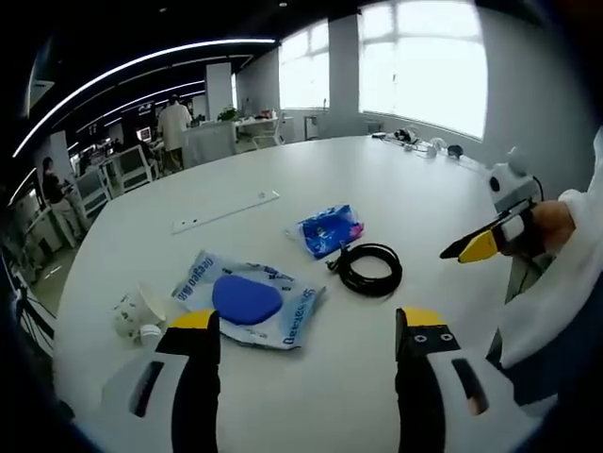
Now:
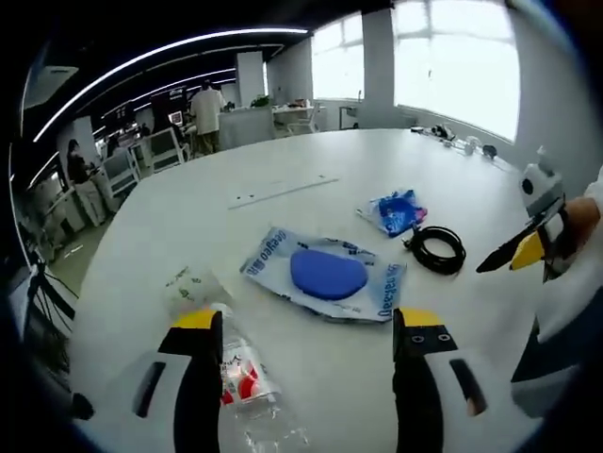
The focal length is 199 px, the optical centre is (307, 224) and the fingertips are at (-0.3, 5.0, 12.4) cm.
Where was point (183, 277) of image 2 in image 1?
[124, 302]
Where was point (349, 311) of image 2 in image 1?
[256, 337]
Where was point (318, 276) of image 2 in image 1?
[236, 302]
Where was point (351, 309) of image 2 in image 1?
[259, 334]
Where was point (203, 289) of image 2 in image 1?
[138, 312]
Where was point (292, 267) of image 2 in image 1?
[214, 293]
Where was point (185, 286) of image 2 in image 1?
[125, 309]
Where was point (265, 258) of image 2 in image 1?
[193, 284]
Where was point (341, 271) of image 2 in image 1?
[257, 296]
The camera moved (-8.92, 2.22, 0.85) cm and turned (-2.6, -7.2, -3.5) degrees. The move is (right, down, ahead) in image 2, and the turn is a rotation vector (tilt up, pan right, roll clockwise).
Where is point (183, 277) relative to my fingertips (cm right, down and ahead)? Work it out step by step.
Match in image 1: (124, 302)
Lens distortion: too large to triangulate
Estimated depth: about 19.5 cm
Right of the camera: about -14.7 cm
Down from the camera: about 6.3 cm
From the fingertips = (right, down, depth) - fingertips = (-14.7, 6.3, 19.5) - (-0.3, 5.0, 12.4) = (-14.4, 1.3, 7.1) cm
Would closing now pinch that exact spot? no
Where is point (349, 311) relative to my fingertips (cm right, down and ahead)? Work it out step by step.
Match in image 1: (256, 337)
Lens distortion: too large to triangulate
Estimated depth: about 21.1 cm
Right of the camera: about 4.8 cm
Down from the camera: about 10.1 cm
From the fingertips = (right, down, depth) - fingertips = (4.8, 10.1, 21.1) - (-0.3, 5.0, 12.4) = (5.1, 5.1, 8.7) cm
Would closing now pinch that exact spot? no
